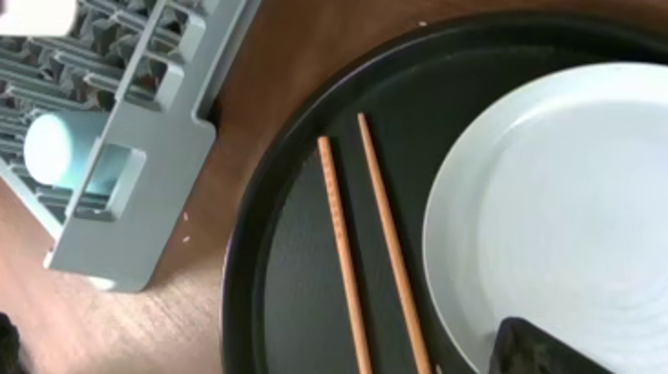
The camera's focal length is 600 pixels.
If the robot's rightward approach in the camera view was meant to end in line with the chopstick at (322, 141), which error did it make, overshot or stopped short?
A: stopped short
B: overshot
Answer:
A
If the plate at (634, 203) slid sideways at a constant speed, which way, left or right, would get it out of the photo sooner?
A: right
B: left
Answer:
A
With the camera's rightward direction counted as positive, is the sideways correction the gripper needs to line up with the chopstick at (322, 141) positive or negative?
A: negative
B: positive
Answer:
B
